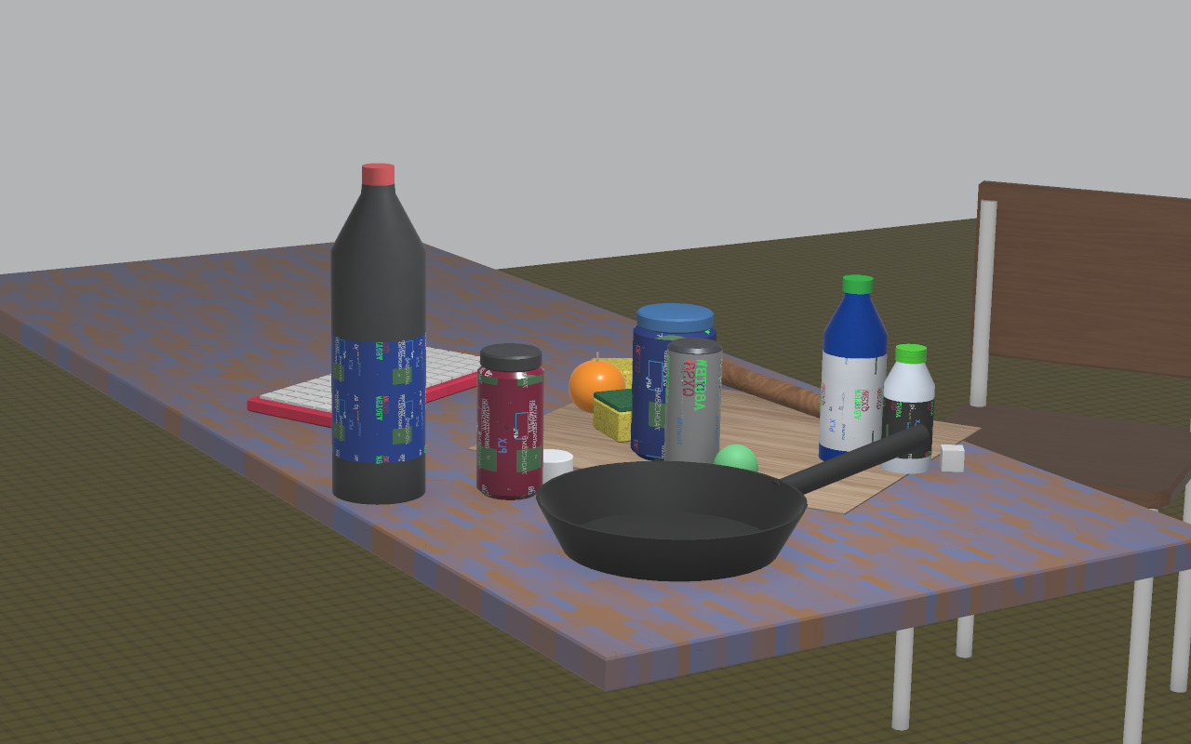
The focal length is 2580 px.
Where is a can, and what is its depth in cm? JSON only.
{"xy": [693, 400], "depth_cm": 245.0}
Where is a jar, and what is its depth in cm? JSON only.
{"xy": [510, 421], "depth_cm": 239.3}
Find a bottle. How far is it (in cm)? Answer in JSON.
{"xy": [378, 349], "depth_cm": 236.0}
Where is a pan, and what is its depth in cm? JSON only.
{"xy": [692, 511], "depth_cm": 237.5}
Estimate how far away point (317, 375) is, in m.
2.87
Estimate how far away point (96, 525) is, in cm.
522.3
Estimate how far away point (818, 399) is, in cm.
270.6
